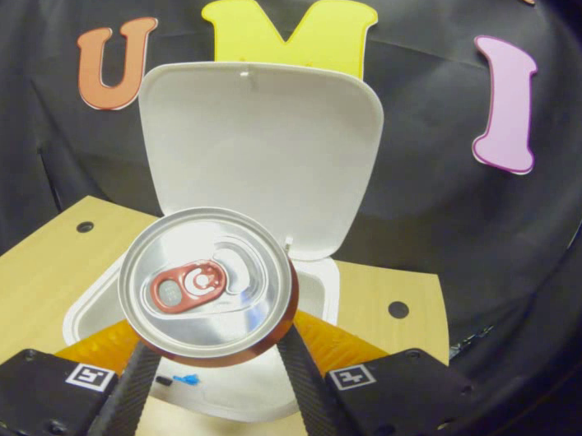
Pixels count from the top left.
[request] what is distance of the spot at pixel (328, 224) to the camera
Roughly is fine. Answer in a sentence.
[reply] From where the picture was taken, the spot at pixel (328, 224) is about 0.23 m away.
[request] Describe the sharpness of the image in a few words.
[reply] Slightly soft and grainy
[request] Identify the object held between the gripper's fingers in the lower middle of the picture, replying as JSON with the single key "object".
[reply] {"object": "drink can"}
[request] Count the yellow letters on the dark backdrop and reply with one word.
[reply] One
